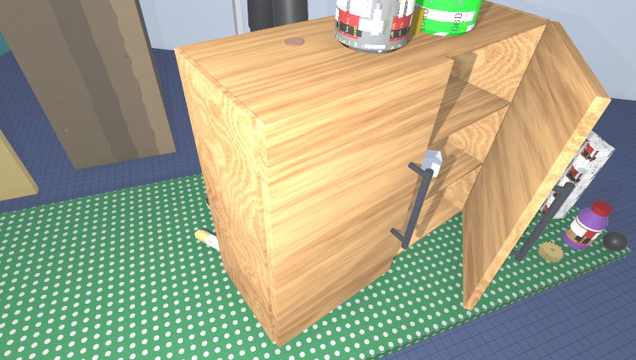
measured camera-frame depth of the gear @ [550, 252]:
696 millimeters
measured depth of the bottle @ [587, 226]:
687 millimeters
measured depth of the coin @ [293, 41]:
408 millimeters
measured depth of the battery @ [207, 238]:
679 millimeters
